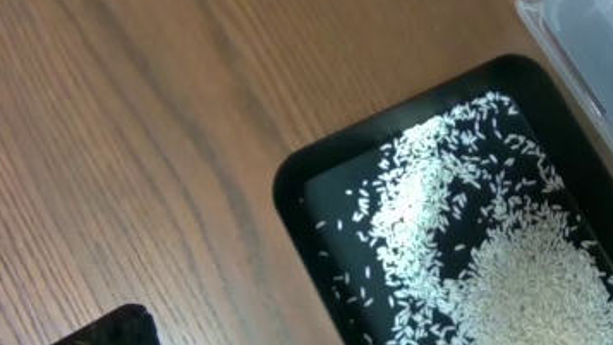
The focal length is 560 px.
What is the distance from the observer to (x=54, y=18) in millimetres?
381

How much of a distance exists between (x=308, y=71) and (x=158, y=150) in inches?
4.12

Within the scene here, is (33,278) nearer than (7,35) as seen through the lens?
Yes

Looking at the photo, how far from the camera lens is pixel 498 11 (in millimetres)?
380

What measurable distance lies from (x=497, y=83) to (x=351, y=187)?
0.400 feet

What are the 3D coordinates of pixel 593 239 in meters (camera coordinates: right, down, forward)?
(0.187, 0.045, 0.342)

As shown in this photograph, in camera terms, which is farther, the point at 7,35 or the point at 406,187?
the point at 7,35

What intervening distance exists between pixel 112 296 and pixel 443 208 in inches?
7.85

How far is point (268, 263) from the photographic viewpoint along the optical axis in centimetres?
34.4

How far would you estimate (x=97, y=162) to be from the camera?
0.359 metres

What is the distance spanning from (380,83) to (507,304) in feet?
0.536

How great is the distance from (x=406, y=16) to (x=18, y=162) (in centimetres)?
25.8

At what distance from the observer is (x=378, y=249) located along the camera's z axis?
1.126 ft

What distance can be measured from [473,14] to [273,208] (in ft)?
0.637

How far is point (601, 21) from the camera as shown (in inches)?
12.51

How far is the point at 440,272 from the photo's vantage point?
1.114ft

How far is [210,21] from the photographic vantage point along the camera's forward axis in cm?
37.9

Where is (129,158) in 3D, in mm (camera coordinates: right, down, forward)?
(-104, -9, 359)

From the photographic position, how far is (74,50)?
1.233ft

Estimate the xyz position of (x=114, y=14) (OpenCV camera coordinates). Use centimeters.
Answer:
(-12.2, -10.3, 38.1)
